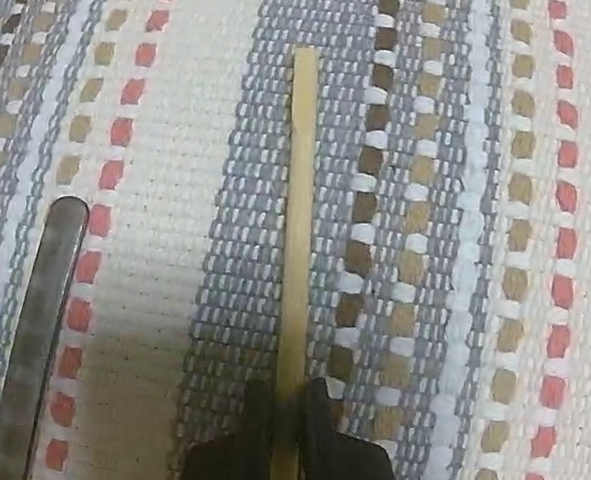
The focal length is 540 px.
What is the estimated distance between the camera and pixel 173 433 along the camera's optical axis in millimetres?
127

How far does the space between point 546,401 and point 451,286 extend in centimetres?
3.9

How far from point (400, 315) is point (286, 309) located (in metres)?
0.028

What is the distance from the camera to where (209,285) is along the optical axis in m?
0.136

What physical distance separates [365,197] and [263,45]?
2.14 inches

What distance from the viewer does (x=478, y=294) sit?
13.1 centimetres

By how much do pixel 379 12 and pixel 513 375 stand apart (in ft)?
0.355

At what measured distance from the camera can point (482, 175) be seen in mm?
138

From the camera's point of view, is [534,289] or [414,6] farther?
[414,6]

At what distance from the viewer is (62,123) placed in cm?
14.9

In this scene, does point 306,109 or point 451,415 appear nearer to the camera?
point 451,415

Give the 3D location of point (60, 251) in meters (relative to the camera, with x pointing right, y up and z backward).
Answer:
(-0.064, -0.003, -0.138)

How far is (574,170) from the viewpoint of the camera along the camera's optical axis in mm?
137

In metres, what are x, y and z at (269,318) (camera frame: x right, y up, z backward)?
(-0.006, -0.019, -0.133)

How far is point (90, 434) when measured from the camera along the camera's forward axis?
0.128 m

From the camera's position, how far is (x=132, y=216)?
0.141 metres

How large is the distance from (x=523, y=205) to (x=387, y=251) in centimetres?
4.0

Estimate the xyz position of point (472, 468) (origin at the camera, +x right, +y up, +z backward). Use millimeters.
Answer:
(44, -56, -121)

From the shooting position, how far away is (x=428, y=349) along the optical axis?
129 mm

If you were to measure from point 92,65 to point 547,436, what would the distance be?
16.6cm

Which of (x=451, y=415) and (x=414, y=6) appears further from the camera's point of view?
(x=414, y=6)
